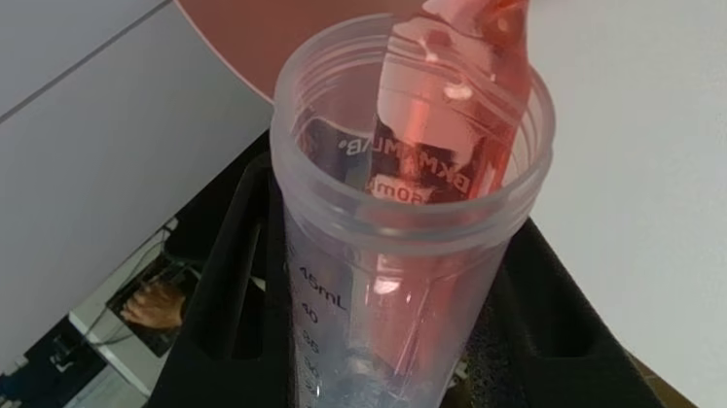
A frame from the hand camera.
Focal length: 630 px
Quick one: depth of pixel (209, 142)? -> Depth: 64.6 centimeters.
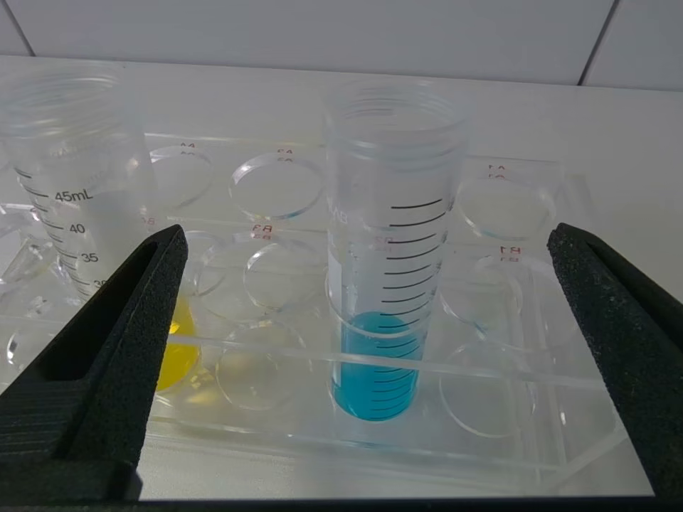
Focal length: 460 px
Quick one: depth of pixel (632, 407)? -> Depth: 8.5 centimeters.
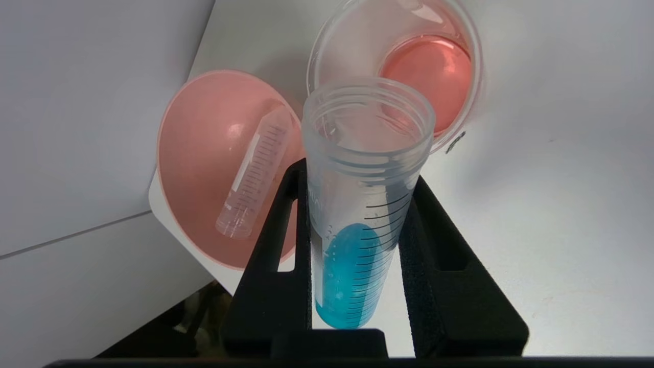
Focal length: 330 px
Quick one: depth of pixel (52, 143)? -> Depth: 26.7 centimeters.
